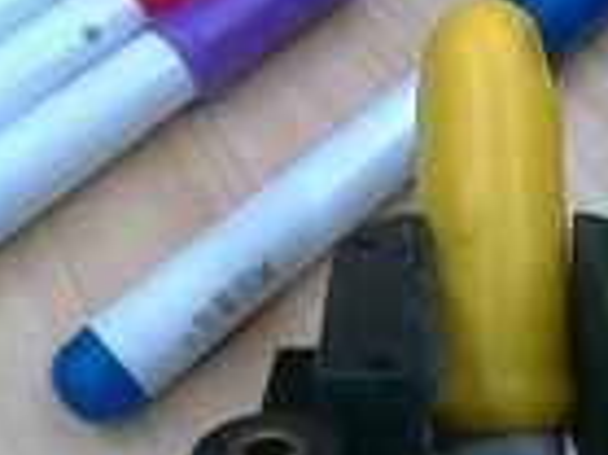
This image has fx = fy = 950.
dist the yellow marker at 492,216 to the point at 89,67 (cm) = 10
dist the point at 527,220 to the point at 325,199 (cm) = 6
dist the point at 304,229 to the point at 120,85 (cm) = 4
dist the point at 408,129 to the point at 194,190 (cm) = 4
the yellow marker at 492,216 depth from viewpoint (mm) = 97
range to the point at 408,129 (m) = 0.16
